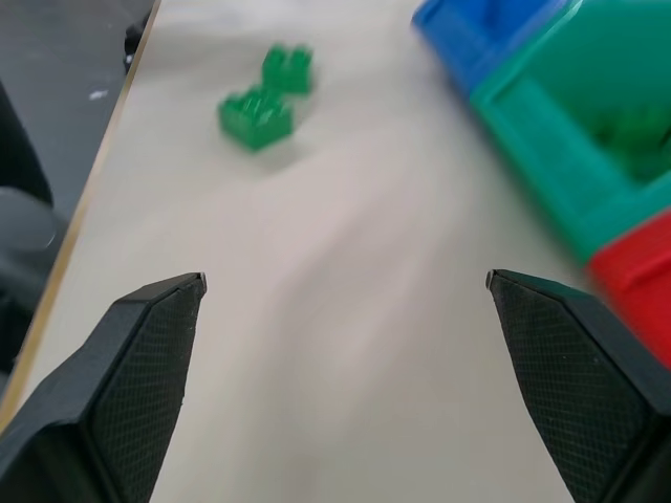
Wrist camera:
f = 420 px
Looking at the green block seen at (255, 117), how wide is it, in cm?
about 3.9 cm
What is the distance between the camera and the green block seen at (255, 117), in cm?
about 22.3 cm
